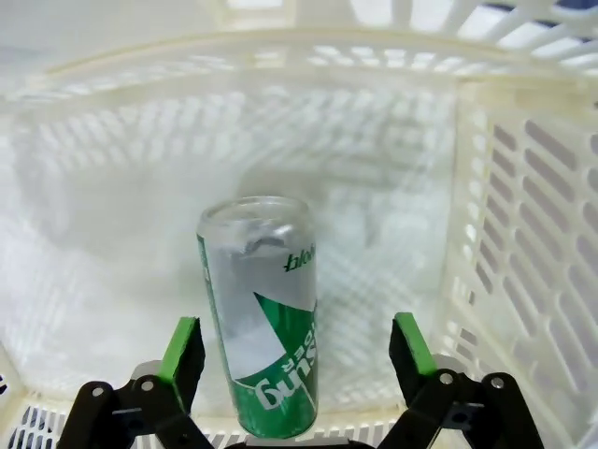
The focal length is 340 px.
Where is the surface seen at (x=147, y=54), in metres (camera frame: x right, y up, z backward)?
(-0.037, 0.043, -0.069)

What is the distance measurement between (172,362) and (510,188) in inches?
6.06

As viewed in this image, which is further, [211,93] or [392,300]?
[392,300]

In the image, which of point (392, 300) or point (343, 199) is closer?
point (343, 199)

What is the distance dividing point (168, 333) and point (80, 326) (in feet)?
0.226

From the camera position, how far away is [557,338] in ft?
0.326

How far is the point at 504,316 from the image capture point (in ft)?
0.453

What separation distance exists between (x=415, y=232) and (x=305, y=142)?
0.262 feet

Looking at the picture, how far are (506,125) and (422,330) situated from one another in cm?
14.1

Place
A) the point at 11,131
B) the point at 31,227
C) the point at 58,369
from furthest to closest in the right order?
the point at 58,369 > the point at 31,227 > the point at 11,131

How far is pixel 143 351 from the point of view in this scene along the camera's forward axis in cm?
20.5

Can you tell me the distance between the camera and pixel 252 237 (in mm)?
130

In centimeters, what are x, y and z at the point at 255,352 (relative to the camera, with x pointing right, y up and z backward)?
(-1.9, -5.4, -14.6)

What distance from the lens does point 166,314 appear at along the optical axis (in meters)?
0.195

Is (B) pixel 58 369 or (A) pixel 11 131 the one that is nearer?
(A) pixel 11 131

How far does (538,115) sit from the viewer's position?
10.4cm

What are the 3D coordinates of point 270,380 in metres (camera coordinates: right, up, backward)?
(-0.013, -0.071, -0.151)

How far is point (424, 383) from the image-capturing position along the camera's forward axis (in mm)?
94

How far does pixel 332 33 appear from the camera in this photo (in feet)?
0.222

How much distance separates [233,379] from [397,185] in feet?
0.432

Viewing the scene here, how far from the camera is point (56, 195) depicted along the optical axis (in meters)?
0.163

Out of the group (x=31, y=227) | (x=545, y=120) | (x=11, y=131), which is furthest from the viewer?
(x=31, y=227)

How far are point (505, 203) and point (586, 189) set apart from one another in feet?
0.171
